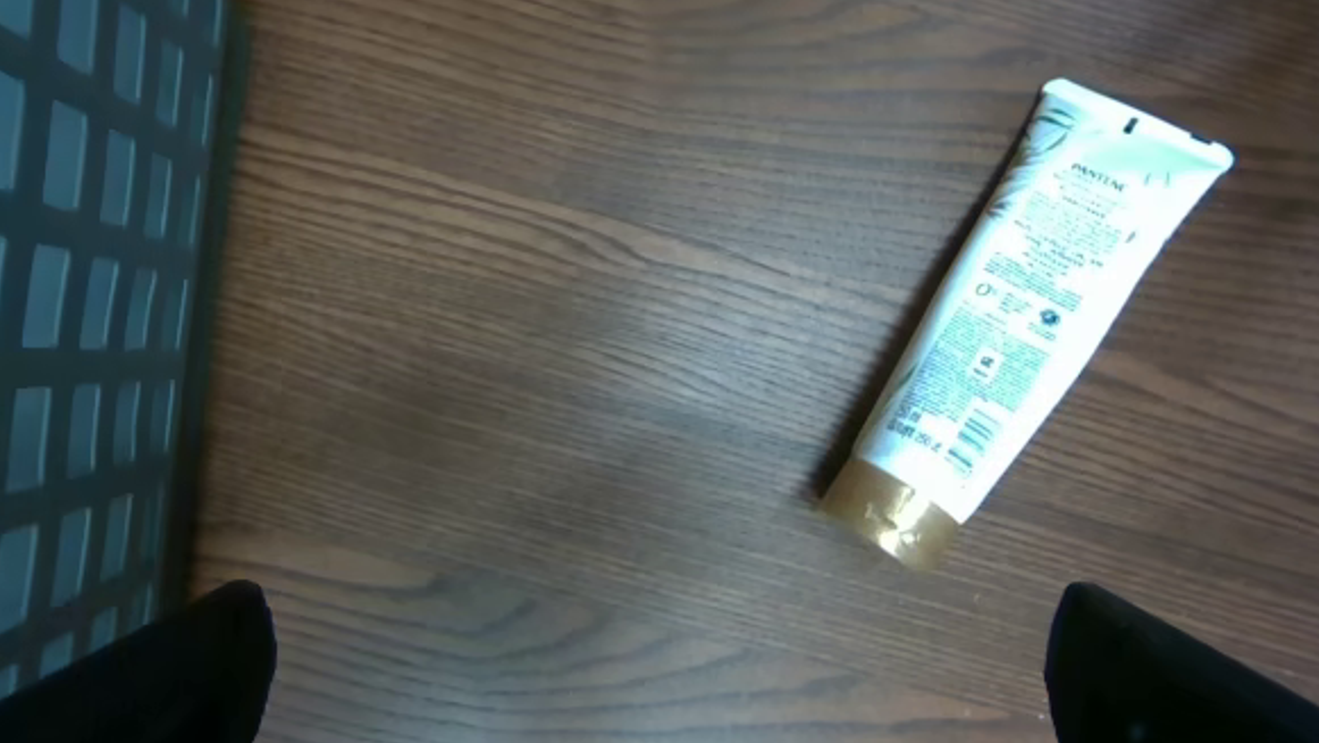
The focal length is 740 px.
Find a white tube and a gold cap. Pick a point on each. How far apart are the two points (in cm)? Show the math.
White tube: at (1111, 176), depth ≈ 28.8 cm
Gold cap: at (888, 512), depth ≈ 27.0 cm
Difference across the image ≈ 15.9 cm
Depth difference = 28.8 - 27.0 = 1.8 cm
Straight-line distance = sqrt(difference across the image^2 + depth difference^2) = sqrt(15.9^2 + 1.8^2) = 16.0 cm
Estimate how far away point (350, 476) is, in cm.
30.7
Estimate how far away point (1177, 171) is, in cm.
28.4
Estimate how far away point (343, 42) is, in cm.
30.8
